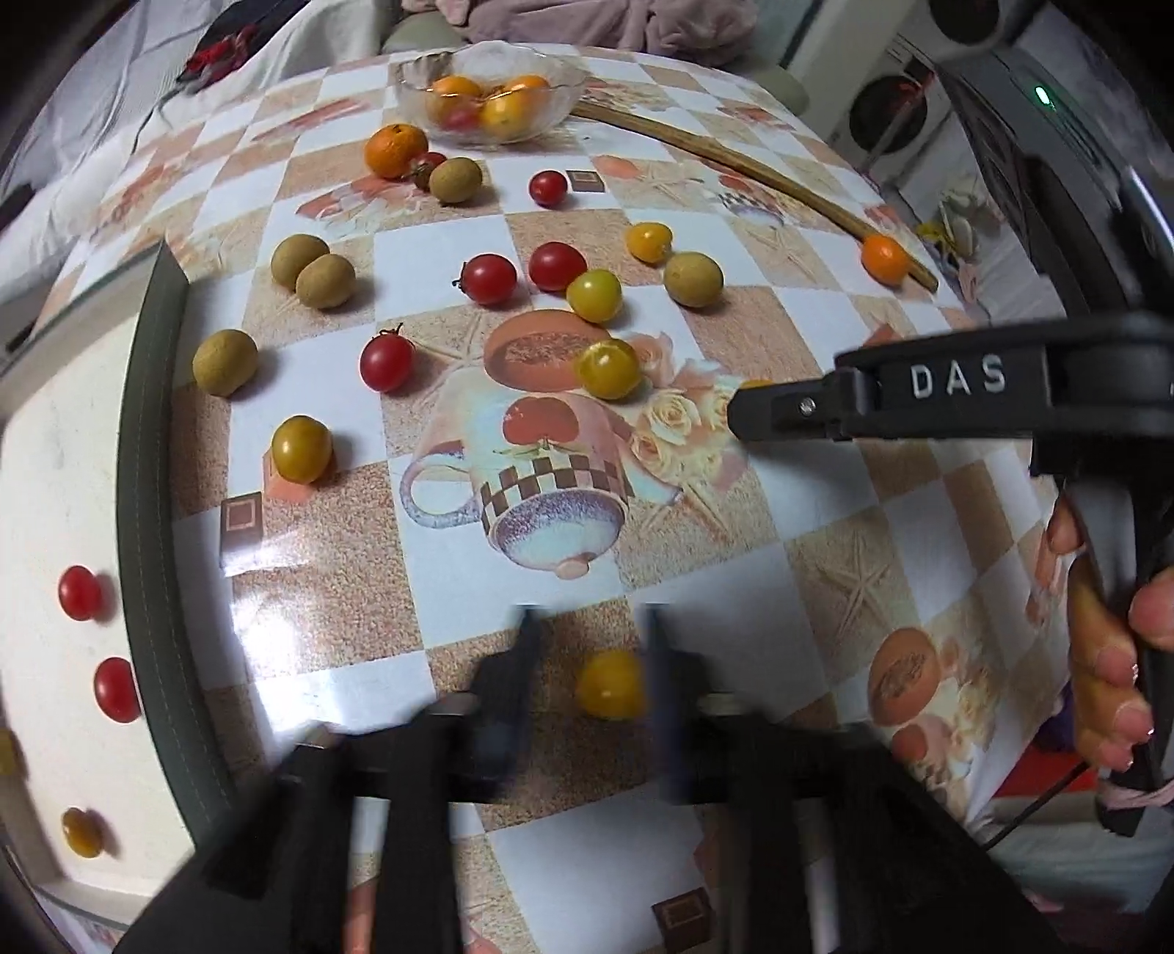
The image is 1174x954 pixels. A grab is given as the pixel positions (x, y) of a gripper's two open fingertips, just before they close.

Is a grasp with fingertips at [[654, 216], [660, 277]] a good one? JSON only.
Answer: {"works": false, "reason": "finger_hits_object"}

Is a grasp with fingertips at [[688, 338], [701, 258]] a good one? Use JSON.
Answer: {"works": true}

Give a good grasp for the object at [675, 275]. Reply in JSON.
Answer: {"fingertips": [[615, 267], [754, 315]]}

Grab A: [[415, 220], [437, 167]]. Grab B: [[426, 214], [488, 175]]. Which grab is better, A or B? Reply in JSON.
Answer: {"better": "B", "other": "slips"}

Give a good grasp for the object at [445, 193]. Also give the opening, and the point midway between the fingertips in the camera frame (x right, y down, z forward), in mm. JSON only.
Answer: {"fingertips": [[417, 208], [492, 179]], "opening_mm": 46, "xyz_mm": [-69, -158, 185]}

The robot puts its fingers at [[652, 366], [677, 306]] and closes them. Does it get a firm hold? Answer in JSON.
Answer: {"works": false, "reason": "misses"}

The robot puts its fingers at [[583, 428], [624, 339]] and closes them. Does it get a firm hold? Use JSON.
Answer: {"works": true}

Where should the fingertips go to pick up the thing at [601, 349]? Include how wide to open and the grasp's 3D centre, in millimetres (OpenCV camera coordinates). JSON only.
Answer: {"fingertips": [[547, 360], [661, 404]], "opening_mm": 45, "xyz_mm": [5, -44, 162]}

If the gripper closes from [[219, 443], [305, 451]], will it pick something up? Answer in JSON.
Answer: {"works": false, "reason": "finger_hits_object"}

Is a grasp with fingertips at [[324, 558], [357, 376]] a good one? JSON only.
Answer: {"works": false, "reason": "slips"}

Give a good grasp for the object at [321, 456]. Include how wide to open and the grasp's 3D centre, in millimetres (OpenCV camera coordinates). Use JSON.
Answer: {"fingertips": [[261, 457], [362, 464]], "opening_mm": 41, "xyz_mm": [-95, -14, 131]}

